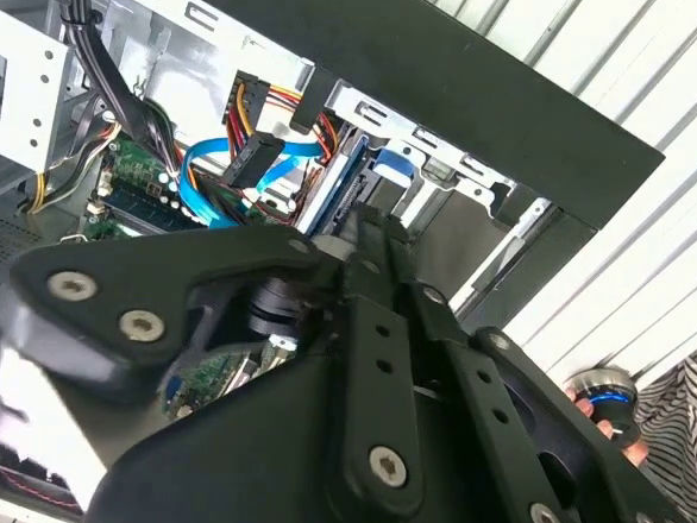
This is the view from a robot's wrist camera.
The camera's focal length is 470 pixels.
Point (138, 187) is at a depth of 14.6in.
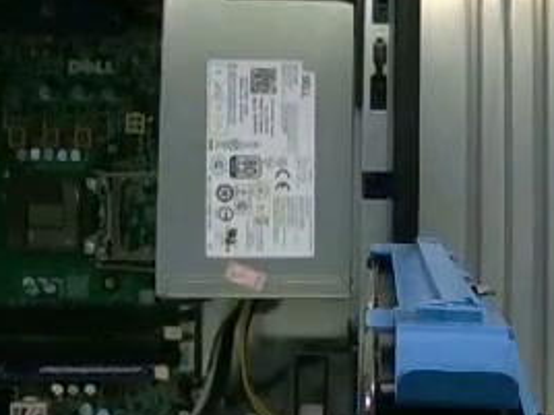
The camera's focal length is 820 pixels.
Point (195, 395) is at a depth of 18.7in.
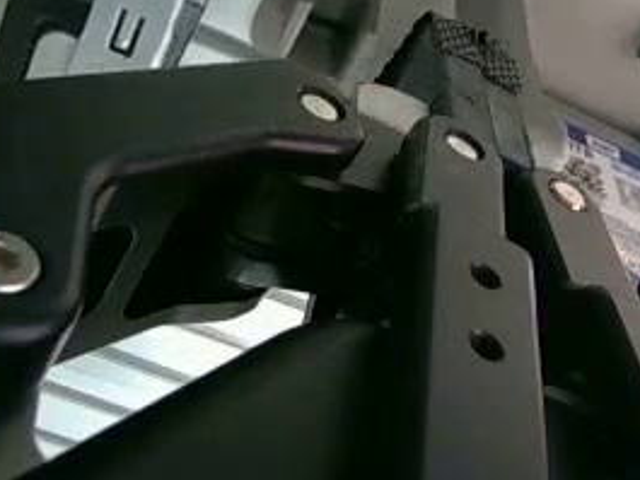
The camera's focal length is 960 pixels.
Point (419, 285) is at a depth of 3.6in.
